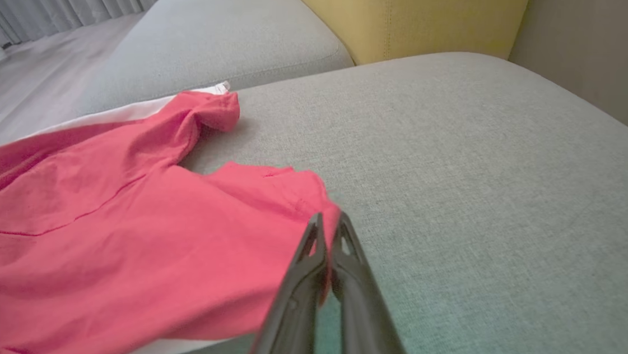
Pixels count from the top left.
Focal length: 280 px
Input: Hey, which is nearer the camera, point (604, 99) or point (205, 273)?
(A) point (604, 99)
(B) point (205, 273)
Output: B
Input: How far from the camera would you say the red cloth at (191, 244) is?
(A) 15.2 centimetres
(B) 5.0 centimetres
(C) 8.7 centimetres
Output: A
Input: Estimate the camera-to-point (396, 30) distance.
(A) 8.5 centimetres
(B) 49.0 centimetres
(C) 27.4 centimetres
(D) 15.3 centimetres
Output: B
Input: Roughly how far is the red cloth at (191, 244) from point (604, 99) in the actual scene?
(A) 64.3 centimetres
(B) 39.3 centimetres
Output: A
